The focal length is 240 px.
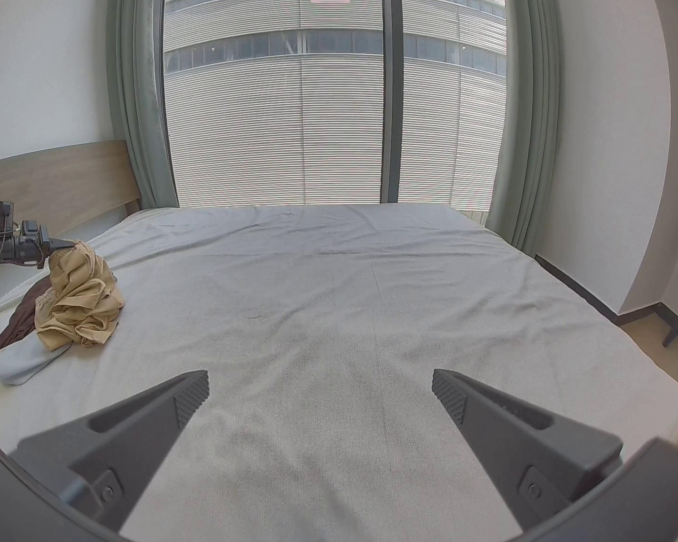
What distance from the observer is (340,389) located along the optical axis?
35.5 centimetres

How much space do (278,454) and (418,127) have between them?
1.533m

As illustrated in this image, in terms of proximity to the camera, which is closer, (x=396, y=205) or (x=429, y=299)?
(x=429, y=299)

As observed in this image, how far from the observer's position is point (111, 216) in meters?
1.075

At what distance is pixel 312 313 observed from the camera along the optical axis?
517mm

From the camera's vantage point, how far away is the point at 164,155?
115.4 centimetres

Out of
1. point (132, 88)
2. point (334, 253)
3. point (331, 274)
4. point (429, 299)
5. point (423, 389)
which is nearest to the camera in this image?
point (423, 389)

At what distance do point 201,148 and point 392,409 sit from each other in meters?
1.630

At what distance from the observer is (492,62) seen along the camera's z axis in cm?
103.6

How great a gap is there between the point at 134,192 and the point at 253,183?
0.792 metres

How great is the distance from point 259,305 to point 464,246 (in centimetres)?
73.7

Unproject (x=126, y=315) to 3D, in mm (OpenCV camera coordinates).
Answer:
(-509, 118, 459)

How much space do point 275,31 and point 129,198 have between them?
1349mm

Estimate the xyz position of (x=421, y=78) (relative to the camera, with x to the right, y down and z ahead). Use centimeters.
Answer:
(49.3, -107.6, 110.6)

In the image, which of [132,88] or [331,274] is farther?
[132,88]

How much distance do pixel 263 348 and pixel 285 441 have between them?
18.0cm

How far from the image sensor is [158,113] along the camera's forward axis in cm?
101.8

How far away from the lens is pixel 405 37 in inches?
39.01

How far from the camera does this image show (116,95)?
0.879 metres

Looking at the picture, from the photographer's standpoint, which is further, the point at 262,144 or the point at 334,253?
the point at 262,144

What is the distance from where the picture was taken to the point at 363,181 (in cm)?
147.1

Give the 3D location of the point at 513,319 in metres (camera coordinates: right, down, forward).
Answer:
(0.391, 0.114, 0.483)

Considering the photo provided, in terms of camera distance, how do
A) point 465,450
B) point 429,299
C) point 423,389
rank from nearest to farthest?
1. point 465,450
2. point 423,389
3. point 429,299
